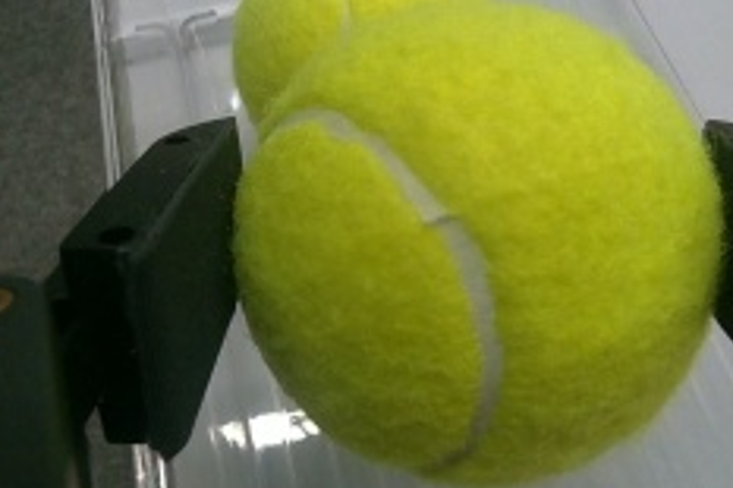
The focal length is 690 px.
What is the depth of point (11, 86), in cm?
105.4
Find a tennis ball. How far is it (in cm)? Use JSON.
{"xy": [476, 206], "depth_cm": 7.9}
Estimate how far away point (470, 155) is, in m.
0.080
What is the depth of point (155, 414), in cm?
8.0
